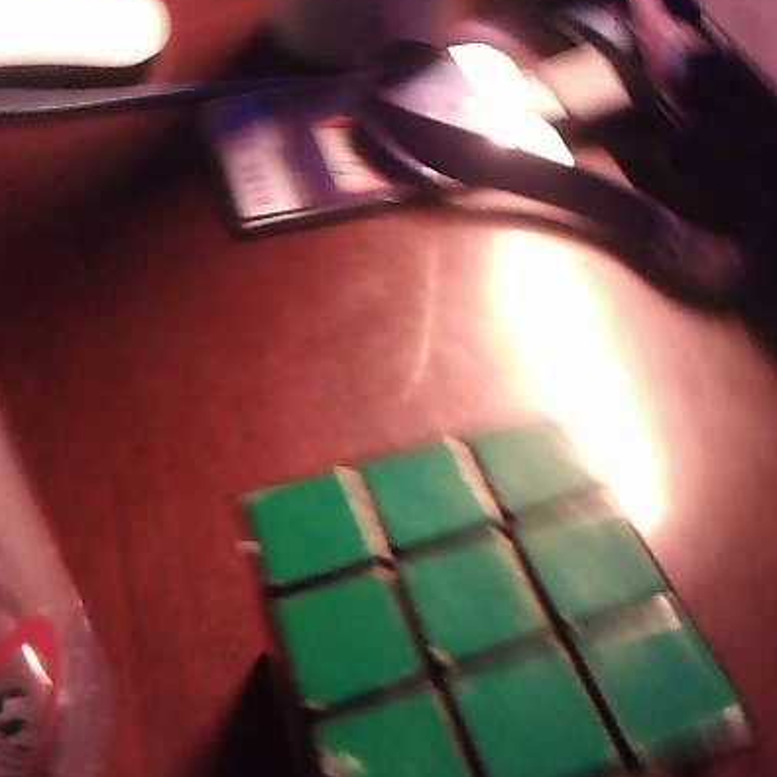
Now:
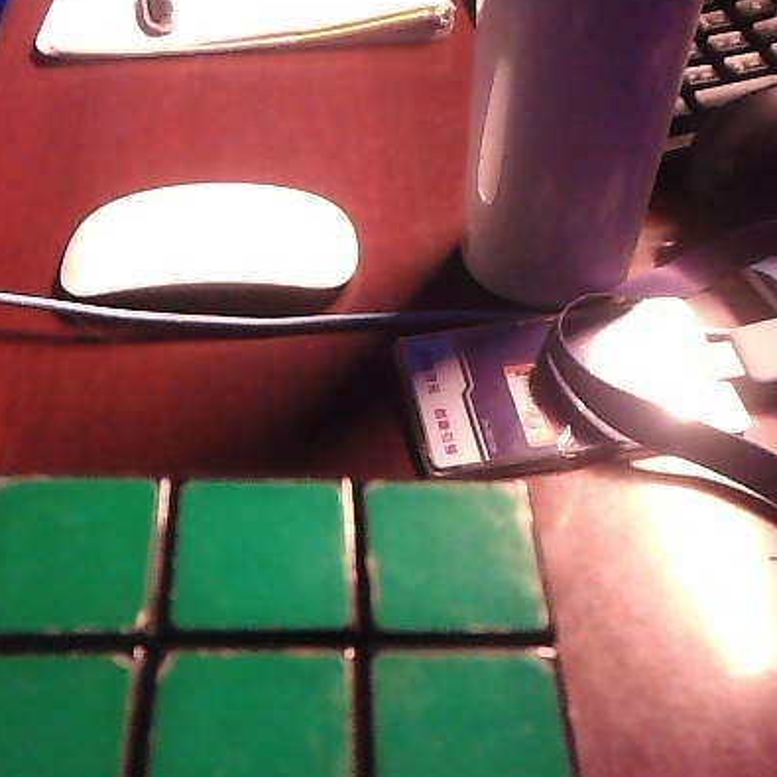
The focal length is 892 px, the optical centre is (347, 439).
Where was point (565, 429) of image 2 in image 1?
[380, 175]
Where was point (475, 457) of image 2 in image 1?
[286, 206]
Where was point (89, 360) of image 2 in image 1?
out of view
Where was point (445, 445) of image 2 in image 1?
[255, 199]
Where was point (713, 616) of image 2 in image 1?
[531, 327]
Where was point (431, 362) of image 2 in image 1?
[241, 123]
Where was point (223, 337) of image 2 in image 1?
[16, 121]
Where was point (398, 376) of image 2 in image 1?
[207, 141]
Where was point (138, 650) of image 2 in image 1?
on the gripper
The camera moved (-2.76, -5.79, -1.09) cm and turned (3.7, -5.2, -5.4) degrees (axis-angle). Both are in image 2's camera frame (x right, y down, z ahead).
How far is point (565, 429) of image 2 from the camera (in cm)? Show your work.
Same point in image 1: (380, 175)
Lens distortion: small
Corrected for the turn = (380, 175) rotated by (-3.7, 5.2, 5.4) degrees = (482, 243)
Disparity in y = 243 - 429 = -186 px
Pixels from centre = 243 - 439 = -196 px
Depth = (focal length * move down - pixels from centre * move ahead) / disparity = (892 * (-5.79) - (-196) * (-1.09)) / (-186) = (-5164.68 - 213.64) / (-186) = -5378.32 / (-186) = 28.9 cm
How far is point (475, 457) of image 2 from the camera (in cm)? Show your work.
Same point in image 1: (286, 206)
Lens distortion: small
Corrected for the turn = (286, 206) rotated by (-3.7, 5.2, 5.4) degrees = (386, 266)
Disparity in y = 266 - 457 = -191 px
Pixels from centre = 266 - 439 = -173 px
Depth = (focal length * move down - pixels from centre * move ahead) / disparity = (892 * (-5.79) - (-173) * (-1.09)) / (-191) = (-5164.68 - 188.57) / (-191) = -5353.25 / (-191) = 28.0 cm
